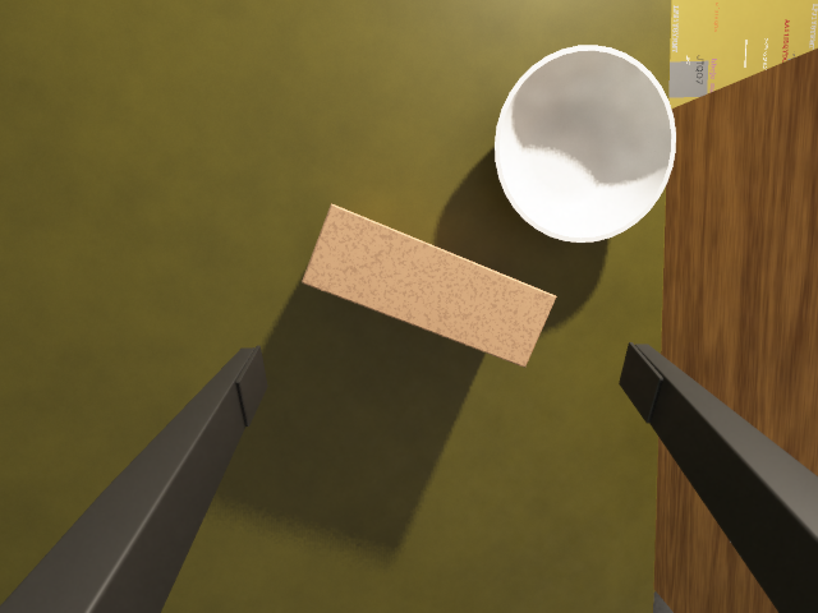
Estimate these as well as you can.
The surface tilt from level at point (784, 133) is 90 deg.
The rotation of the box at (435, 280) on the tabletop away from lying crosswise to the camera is 22 deg.
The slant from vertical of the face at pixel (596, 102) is 53 deg.
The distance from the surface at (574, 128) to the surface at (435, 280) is 15.4 centimeters.
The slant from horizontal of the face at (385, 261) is 0 deg.
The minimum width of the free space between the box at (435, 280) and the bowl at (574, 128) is 3.4 centimeters.
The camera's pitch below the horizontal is 79 deg.
